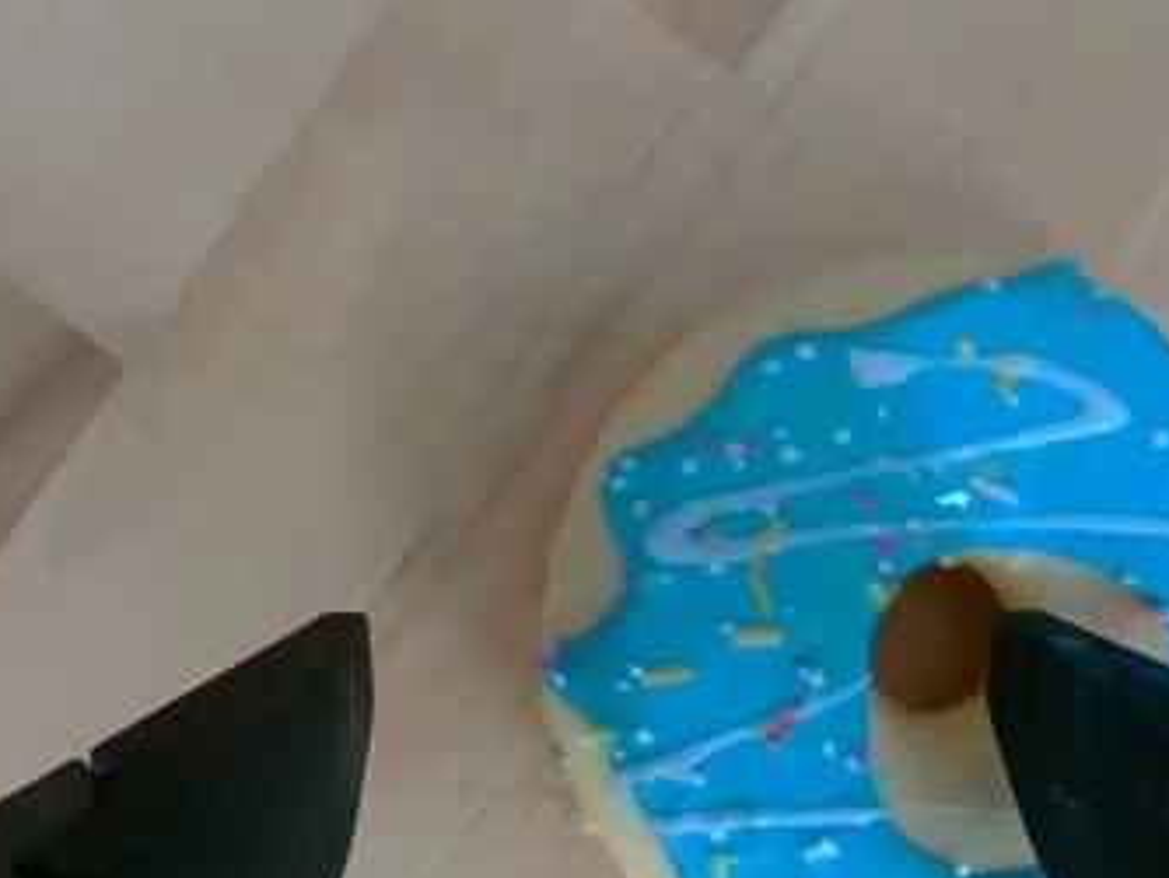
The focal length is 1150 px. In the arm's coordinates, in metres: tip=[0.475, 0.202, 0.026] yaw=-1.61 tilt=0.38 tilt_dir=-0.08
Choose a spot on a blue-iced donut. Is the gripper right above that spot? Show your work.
Blue-iced donut: at (995, 421)
Spot straight below the gripper: (701, 657)
Gap right in the picture ≈ 0.027 m
Gap up in the picture ≈ 0.023 m
Picture right, in the arm's axes = (cos(yaw), sin(yaw)) = (cos(-1.61), sin(-1.61)) = (-0.039, -0.999)
Picture up, in the arm's axes = (-sin(yaw), cos(yaw)) = (0.999, -0.039)
Move = gap right × picture right + gap up × picture up = 0.027 × (-0.039, -0.999) + 0.023 × (0.999, -0.039) = (0.022, -0.028) m
Goal = tip + move = (0.475, 0.202) + (0.022, -0.028) = (0.497, 0.174) m
Distance to move = √(0.022² + (-0.028)²) = 0.036 m
Lined up (within 0.02 m)? 0.036 ≥ 0.02, so no
